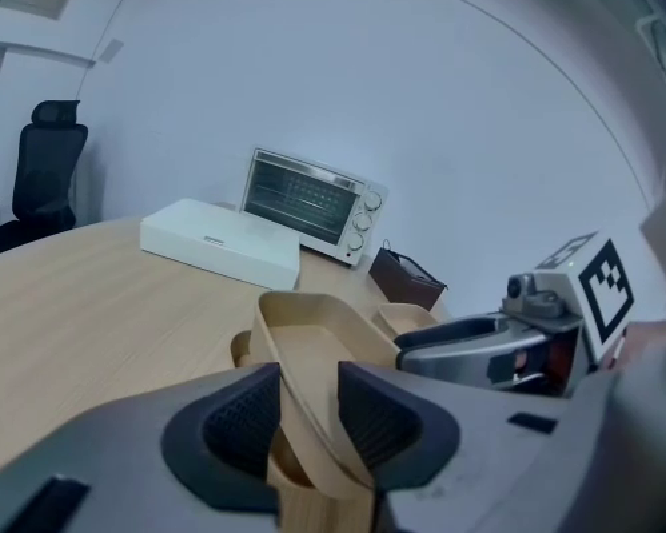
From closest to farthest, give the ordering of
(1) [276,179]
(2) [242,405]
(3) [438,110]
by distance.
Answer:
(2) [242,405] < (1) [276,179] < (3) [438,110]

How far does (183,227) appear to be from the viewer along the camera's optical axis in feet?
1.043

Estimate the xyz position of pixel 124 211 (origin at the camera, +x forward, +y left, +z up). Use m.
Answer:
(0.884, 1.350, 0.359)

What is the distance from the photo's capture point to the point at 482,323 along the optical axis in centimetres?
16.6

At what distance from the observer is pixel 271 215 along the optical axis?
59.2cm

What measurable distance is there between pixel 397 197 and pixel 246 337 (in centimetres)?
77.8

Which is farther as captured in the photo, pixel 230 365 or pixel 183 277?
pixel 183 277

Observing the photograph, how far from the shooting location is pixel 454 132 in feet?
2.243

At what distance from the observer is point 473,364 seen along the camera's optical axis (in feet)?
0.388

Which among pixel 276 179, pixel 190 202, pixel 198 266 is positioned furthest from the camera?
pixel 276 179

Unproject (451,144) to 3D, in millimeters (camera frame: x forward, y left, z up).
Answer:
(702, -499, 489)

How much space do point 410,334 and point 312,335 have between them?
96mm

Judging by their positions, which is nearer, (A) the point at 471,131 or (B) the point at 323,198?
(B) the point at 323,198

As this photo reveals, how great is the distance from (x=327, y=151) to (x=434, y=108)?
18.86 inches

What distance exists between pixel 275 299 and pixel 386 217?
2.422 ft

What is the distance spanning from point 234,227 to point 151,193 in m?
0.968

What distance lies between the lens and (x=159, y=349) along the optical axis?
0.560ft

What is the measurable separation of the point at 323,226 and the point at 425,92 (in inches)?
27.95

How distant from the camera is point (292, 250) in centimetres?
42.9

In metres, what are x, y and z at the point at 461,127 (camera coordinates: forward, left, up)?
(0.672, -0.545, 0.562)

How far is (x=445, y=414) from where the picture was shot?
2.14 inches

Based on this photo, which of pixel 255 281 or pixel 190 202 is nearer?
pixel 255 281

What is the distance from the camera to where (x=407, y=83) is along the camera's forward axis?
0.626 meters
